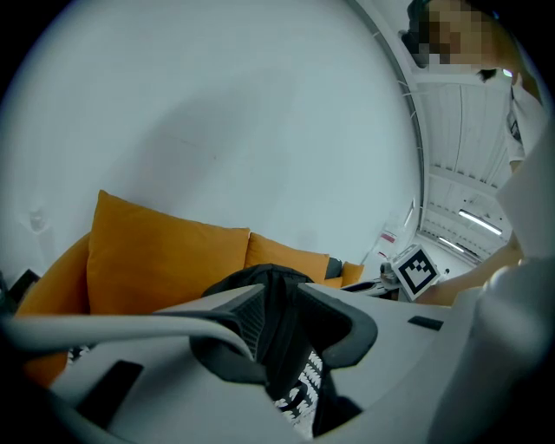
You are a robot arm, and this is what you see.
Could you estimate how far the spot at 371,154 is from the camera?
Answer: 72.2 cm
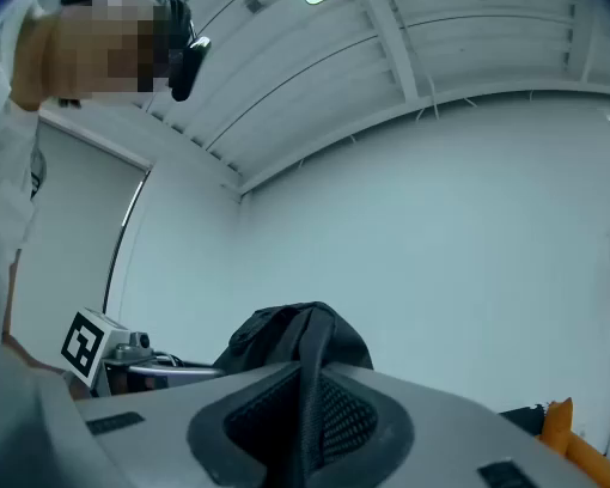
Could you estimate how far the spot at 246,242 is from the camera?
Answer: 151.4 cm
